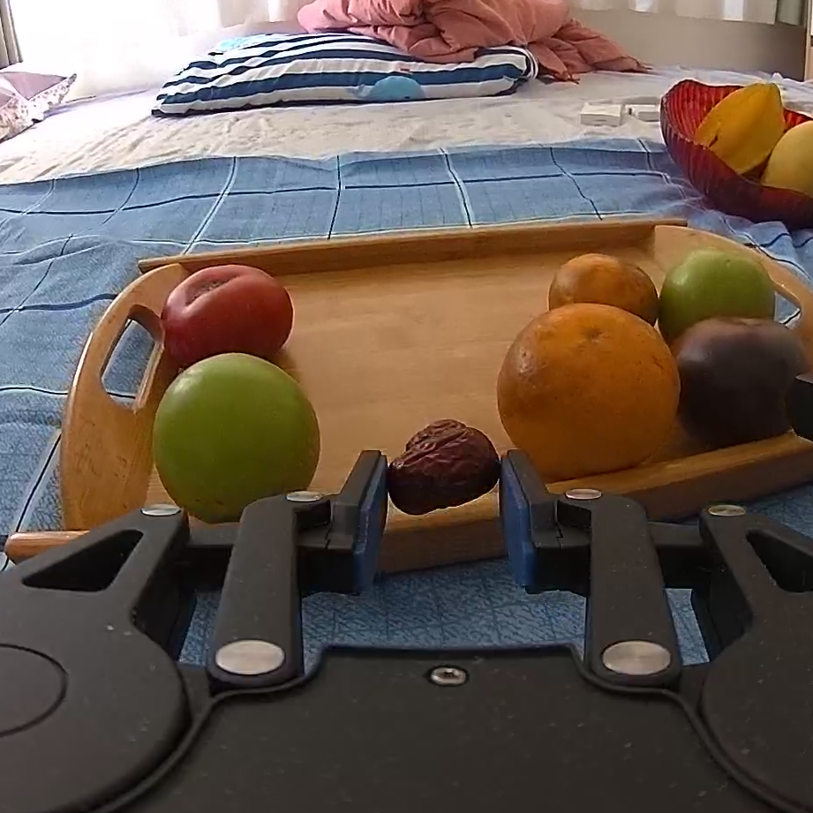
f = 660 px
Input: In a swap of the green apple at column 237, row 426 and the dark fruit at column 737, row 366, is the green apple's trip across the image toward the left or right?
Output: right
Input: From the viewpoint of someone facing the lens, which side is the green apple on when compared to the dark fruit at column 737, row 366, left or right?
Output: right
